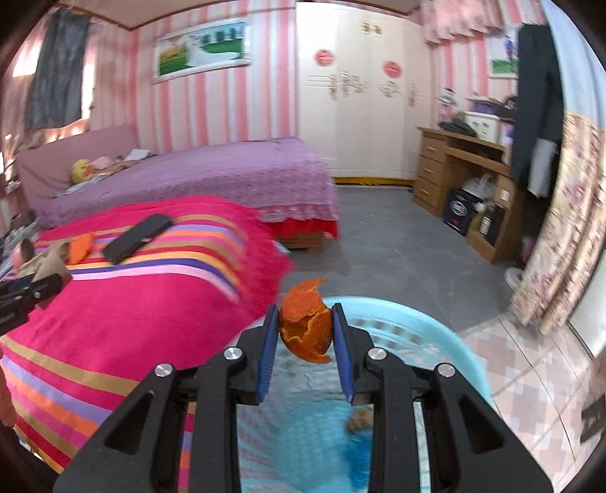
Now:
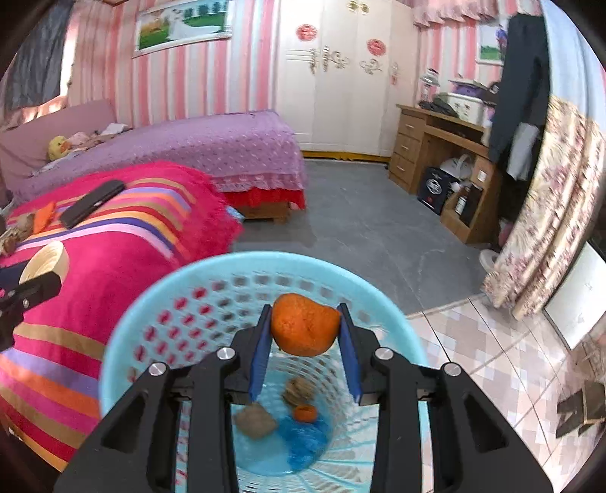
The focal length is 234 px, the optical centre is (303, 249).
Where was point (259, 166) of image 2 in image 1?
[293, 197]
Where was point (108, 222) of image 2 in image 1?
[164, 262]
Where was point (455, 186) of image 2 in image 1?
[478, 206]
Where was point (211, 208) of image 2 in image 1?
[263, 246]
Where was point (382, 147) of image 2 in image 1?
[404, 170]
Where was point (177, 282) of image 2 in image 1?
hidden
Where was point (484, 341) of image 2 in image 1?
[513, 358]
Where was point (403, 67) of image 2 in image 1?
[420, 87]
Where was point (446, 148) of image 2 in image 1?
[468, 169]
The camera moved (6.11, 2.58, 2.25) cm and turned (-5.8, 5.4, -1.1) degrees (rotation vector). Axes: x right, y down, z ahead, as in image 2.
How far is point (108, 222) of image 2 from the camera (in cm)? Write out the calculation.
In image 1: (164, 262)
Lens distortion: too large to triangulate
Estimated depth ≈ 25.4 cm
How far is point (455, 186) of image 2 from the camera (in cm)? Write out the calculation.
In image 1: (478, 206)
Lens distortion: too large to triangulate
Estimated depth ≈ 136.2 cm
